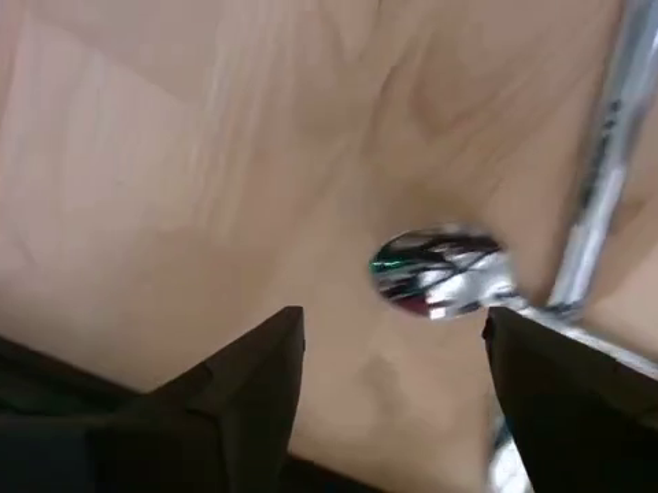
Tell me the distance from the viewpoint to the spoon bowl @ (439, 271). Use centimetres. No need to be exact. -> 15 cm
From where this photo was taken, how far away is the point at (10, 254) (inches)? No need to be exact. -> 6 in
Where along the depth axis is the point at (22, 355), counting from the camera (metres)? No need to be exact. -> 0.18 m
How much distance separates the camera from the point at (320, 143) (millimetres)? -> 135 mm
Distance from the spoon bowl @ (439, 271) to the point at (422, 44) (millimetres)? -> 70 mm
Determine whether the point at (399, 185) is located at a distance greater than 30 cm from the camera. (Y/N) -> N
